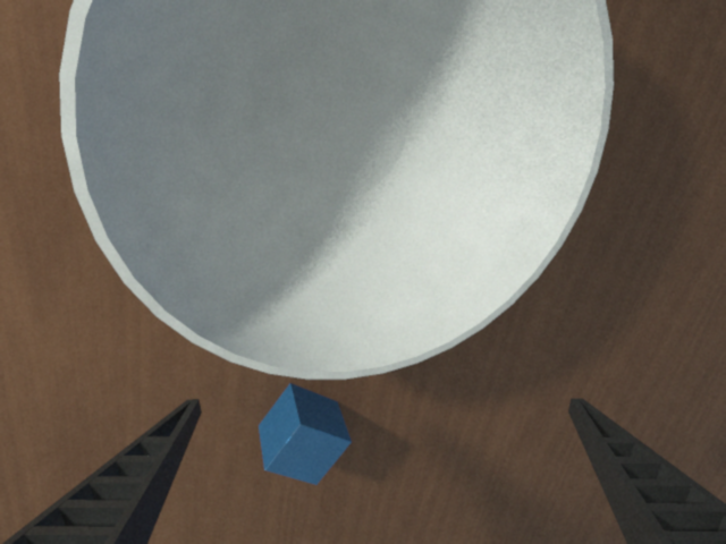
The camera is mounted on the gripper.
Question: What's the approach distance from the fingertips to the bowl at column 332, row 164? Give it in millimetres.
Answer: 79 millimetres.

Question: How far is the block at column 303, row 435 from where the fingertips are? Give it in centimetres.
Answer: The fingertips are 8.8 centimetres from the block at column 303, row 435.

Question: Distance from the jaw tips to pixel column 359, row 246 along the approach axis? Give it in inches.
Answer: About 3.0 inches, forward only.

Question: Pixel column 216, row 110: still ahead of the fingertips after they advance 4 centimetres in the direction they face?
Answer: Yep

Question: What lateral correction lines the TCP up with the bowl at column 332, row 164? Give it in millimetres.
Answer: That's 20 millimetres left.

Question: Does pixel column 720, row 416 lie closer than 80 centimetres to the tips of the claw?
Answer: Yep

